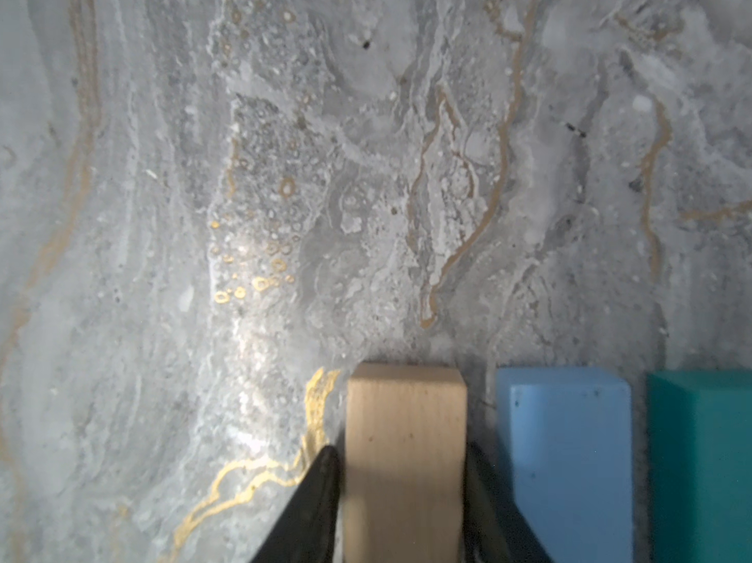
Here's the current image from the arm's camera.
Measured left/right from the fingertips, the matte blue block at column 563, row 448 sits 0.038 m to the right.
The end effector reaches the teal block at column 724, row 459 with its fingertips after moving 0.075 m to the right, 0.015 m up and 0.008 m back.
As shown by the wrist cam, the gripper reaches the matte blue block at column 563, row 448 in aim by moving up.
The gripper-frame move from the fingertips to the plain wood block at column 406, row 411 is 0.001 m to the right, 0.026 m up and 0.006 m back.
